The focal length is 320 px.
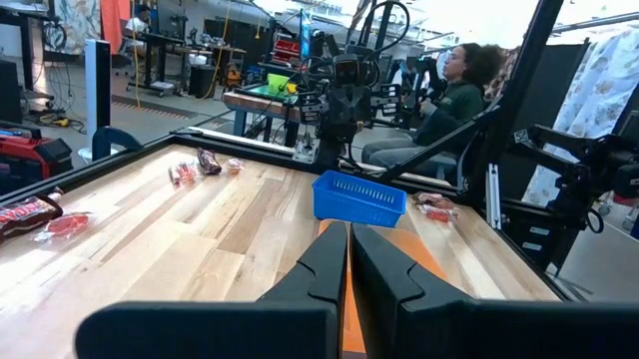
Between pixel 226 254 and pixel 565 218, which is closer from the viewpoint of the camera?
pixel 226 254

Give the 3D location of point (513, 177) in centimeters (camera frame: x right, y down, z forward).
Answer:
(181.1, -5.0, 302.7)

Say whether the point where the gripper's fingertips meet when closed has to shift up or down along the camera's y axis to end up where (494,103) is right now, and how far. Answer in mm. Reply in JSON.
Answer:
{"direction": "up", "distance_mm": 195}

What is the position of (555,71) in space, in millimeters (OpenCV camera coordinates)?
(2166, -1028, 2959)

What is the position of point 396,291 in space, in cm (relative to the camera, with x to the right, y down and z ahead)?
(1.5, 2.1, 6.2)

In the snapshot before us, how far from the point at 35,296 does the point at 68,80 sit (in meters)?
4.670

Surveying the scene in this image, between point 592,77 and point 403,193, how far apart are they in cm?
295.2

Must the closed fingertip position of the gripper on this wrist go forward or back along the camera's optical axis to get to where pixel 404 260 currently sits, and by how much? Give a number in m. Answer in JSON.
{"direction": "back", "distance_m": 0.034}

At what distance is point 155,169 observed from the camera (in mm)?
599

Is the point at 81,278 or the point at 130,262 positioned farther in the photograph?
the point at 130,262

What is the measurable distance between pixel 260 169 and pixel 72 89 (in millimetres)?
4419

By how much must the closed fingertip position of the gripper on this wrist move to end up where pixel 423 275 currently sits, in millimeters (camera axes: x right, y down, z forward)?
(12, 1, -41)

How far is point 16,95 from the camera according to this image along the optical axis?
2.758m

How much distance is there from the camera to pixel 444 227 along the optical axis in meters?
0.622

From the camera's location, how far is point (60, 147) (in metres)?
1.763

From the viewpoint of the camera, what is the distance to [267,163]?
2.506ft

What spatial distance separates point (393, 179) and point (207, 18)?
4355 mm

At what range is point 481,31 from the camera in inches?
167.29

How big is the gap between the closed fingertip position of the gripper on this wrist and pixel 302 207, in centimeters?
46.8

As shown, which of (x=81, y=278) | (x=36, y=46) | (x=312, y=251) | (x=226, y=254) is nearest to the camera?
(x=312, y=251)

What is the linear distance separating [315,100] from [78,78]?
4.708 metres

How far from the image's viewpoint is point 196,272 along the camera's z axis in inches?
14.17

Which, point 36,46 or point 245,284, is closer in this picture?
point 245,284

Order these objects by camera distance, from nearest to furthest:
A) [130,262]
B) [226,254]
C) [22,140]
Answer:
[130,262]
[226,254]
[22,140]

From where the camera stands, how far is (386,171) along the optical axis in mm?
767

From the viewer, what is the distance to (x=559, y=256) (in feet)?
2.808

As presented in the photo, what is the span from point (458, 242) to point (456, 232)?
0.044m
